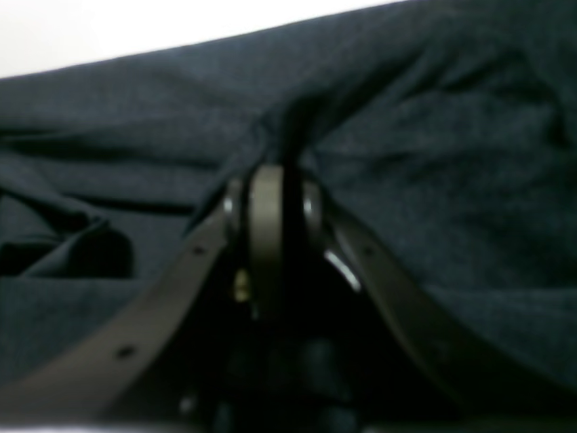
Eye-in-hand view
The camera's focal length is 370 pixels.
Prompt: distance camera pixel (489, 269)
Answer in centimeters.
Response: 12 cm.

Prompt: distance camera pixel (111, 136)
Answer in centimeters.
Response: 16 cm.

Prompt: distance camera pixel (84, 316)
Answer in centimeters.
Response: 14 cm.

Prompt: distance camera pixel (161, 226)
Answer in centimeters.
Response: 15 cm.

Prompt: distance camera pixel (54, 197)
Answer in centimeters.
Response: 16 cm.

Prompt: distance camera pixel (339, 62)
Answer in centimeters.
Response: 14 cm.

